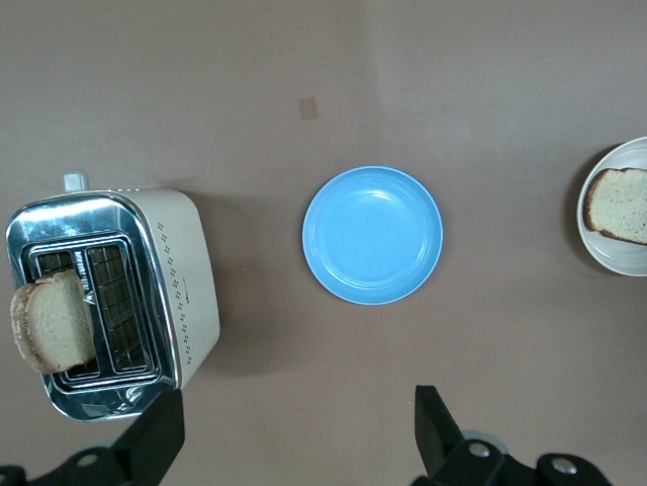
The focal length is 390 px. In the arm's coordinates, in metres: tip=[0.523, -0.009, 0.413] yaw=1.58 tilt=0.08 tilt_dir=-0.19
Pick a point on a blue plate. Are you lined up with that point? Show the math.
Blue plate: at (371, 225)
Going straight down, the gripper lands at: (324, 241)
Gap right in the image ≈ 0.068 m
Gap up in the image ≈ 0.022 m
Image right, in the arm's axes = (cos(yaw), sin(yaw)) = (cos(1.58), sin(1.58)) = (-0.009, 1.000)
Image up, in the arm's axes = (-sin(yaw), cos(yaw)) = (-1.000, -0.009)
Move = gap right × image right + gap up × image up = 0.068 × (-0.009, 1.000) + 0.022 × (-1.000, -0.009) = (-0.023, 0.068) m
Goal = tip + move = (0.523, -0.009) + (-0.023, 0.068) = (0.500, 0.059) m
Distance to move = √((-0.023)² + 0.068²) = 0.072 m
Lined up (within 0.02 m)? 0.072 ≥ 0.02, so no
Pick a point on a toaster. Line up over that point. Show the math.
Toaster: at (133, 243)
Going straight down, the gripper lands at: (324, 241)
Gap right in the image ≈ -0.191 m
Gap up in the image ≈ 0.029 m
Image right, in the arm's axes = (cos(yaw), sin(yaw)) = (cos(1.58), sin(1.58)) = (-0.009, 1.000)
Image up, in the arm's axes = (-sin(yaw), cos(yaw)) = (-1.000, -0.009)
Move = gap right × image right + gap up × image up = -0.191 × (-0.009, 1.000) + 0.029 × (-1.000, -0.009) = (-0.027, -0.191) m
Goal = tip + move = (0.523, -0.009) + (-0.027, -0.191) = (0.496, -0.200) m
Distance to move = √((-0.027)² + (-0.191)²) = 0.193 m
Lined up to begin with (within 0.02 m)? 0.193 ≥ 0.02, so no
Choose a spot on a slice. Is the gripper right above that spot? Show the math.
Slice: at (51, 313)
Going straight down, the gripper lands at: (324, 241)
Gap right in the image ≈ -0.270 m
Gap up in the image ≈ -0.038 m
Image right, in the arm's axes = (cos(yaw), sin(yaw)) = (cos(1.58), sin(1.58)) = (-0.009, 1.000)
Image up, in the arm's axes = (-sin(yaw), cos(yaw)) = (-1.000, -0.009)
Move = gap right × image right + gap up × image up = -0.270 × (-0.009, 1.000) + (-0.038) × (-1.000, -0.009) = (0.040, -0.270) m
Goal = tip + move = (0.523, -0.009) + (0.040, -0.270) = (0.563, -0.279) m
Distance to move = √(0.040² + (-0.270)²) = 0.273 m
Lined up (within 0.02 m)? 0.273 ≥ 0.02, so no
